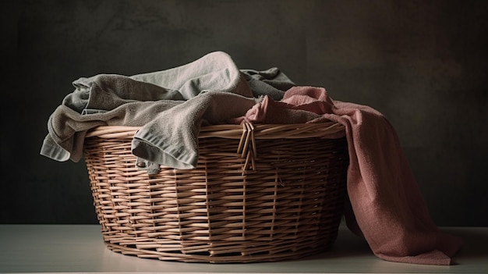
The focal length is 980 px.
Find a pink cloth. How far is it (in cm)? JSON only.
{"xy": [370, 177], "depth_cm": 176.4}
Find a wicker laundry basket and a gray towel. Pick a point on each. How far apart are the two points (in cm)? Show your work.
Wicker laundry basket: at (223, 195), depth ≈ 172.4 cm
Gray towel: at (151, 109), depth ≈ 173.8 cm
Gap in the image plane ≈ 19.8 cm
Depth gap = 173.8 - 172.4 = 1.4 cm
Straight-line distance = sqrt(gap in the image plane^2 + depth gap^2) = sqrt(19.8^2 + 1.4^2) = 19.8 cm
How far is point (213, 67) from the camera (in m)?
1.992
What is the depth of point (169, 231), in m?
1.763
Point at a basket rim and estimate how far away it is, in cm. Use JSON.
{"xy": [235, 130], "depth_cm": 168.1}
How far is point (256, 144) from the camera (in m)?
1.712
